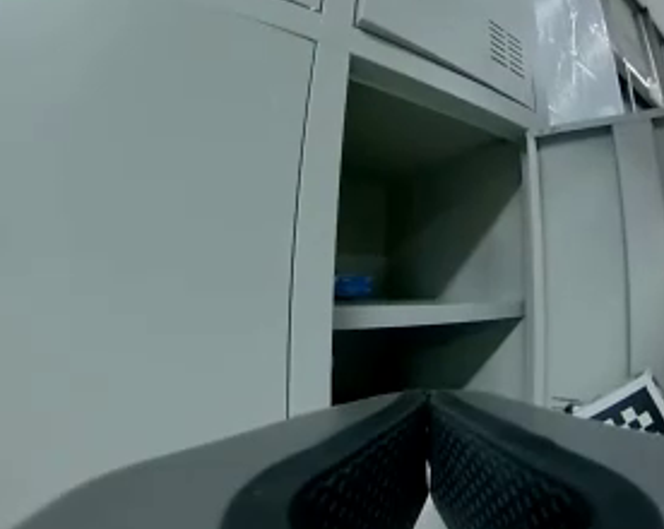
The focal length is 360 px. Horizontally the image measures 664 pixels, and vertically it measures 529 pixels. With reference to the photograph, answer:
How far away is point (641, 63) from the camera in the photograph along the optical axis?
2534 millimetres

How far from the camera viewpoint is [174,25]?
217mm

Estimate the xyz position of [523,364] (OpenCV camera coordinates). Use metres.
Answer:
(0.240, 0.136, 0.423)

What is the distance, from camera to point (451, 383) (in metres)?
0.55

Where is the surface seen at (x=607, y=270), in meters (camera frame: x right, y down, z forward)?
(0.283, 0.014, 0.309)

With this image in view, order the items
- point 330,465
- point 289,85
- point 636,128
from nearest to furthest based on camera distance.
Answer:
point 330,465 < point 289,85 < point 636,128

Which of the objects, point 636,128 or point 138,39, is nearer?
point 138,39

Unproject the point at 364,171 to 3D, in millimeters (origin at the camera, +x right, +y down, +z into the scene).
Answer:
(57, -173, 664)

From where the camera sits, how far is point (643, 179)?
0.908 feet

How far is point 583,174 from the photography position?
329mm

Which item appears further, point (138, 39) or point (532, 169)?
point (532, 169)

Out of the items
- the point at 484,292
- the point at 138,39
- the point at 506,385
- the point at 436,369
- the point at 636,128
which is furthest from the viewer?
the point at 436,369

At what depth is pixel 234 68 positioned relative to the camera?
23.5cm

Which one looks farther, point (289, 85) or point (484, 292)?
point (484, 292)

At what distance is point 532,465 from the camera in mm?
60

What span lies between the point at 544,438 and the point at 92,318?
0.734 feet

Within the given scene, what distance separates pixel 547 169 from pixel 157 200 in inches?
15.36

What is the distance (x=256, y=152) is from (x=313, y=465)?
0.21m

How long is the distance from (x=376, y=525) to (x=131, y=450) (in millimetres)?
186

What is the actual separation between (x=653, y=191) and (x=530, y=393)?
0.27 m

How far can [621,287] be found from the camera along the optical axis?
0.975ft

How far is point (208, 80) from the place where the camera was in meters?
0.23

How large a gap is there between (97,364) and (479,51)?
1.427 ft
